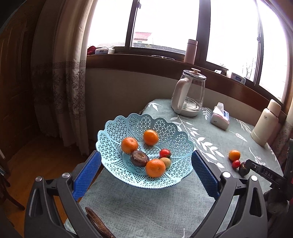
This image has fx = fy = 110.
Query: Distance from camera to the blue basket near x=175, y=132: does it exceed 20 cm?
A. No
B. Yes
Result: B
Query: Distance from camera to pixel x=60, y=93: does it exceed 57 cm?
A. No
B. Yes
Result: B
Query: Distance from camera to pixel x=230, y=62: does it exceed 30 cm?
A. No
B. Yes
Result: B
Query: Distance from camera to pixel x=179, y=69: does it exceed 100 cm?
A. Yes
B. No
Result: B
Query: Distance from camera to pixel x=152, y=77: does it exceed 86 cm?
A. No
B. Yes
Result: A
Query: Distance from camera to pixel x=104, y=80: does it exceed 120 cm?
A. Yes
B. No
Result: B
